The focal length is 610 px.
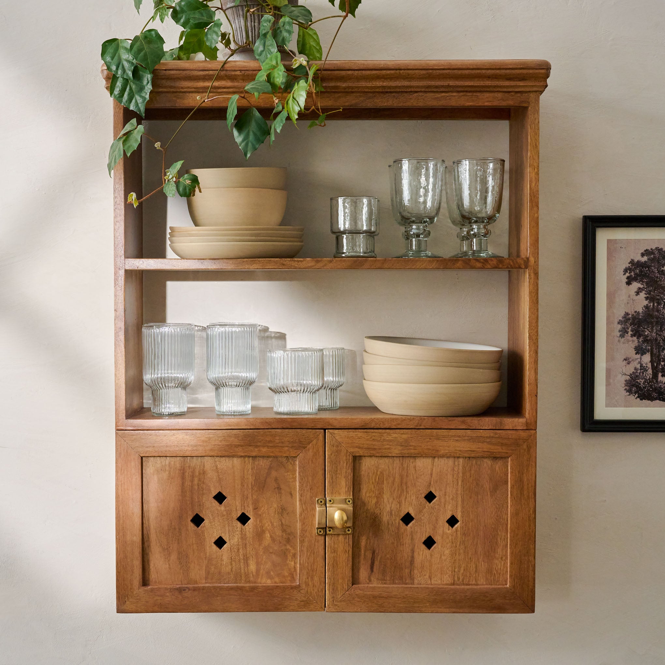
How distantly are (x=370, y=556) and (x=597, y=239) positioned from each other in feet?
3.09

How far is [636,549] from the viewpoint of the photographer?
1.54 m

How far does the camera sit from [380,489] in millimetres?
1303

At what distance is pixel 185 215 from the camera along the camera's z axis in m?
1.53

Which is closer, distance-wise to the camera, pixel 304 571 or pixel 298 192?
pixel 304 571

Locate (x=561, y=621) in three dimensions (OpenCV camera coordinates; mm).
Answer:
(584, 737, 1545)

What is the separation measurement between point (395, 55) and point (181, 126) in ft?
2.08

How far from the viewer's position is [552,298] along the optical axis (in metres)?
1.54

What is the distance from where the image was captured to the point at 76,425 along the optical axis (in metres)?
1.56

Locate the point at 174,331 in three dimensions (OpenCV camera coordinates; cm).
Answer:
(-36, 0, 136)

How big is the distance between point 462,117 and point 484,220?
32 cm

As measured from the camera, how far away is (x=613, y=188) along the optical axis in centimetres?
153

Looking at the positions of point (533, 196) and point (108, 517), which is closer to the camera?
point (533, 196)

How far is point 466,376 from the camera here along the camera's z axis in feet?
4.29

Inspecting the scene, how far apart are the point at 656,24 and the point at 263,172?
1070 millimetres

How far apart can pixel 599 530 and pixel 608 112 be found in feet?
3.47

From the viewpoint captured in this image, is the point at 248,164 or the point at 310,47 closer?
the point at 310,47

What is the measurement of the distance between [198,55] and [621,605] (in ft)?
5.70

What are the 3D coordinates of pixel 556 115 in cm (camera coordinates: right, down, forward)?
(57, -55, 153)

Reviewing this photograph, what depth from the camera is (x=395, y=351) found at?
1.32 m

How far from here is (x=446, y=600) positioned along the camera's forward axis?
1.30 m
